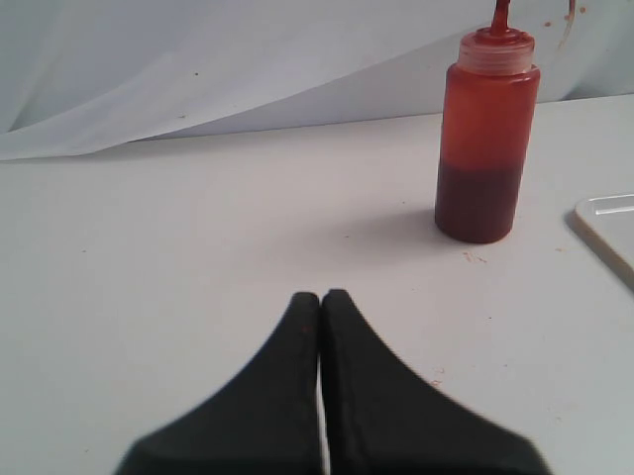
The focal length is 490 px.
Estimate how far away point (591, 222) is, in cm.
45.9
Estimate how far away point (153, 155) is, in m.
0.66
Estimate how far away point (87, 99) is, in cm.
63.7
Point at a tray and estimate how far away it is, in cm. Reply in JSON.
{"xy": [606, 225], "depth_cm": 45.9}
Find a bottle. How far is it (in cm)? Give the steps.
Location: (487, 147)
Endpoints: (443, 114), (530, 128)
Span in the image = sqrt((530 - 443)^2 + (128 - 114)^2) = 88 px
Physical span ≈ 7.1 cm
Distance from the camera = focal length * physical span / span in the image = 490 * 7.1 / 88 = 39.5 cm
